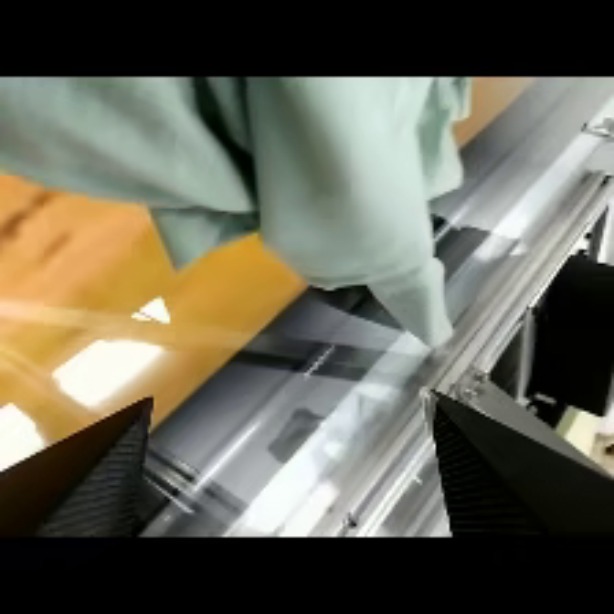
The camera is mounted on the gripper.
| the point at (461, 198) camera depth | 44.2 cm |
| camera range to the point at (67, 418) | 23.2 cm |
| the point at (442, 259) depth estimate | 44.4 cm |
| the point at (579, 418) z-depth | 84.8 cm |
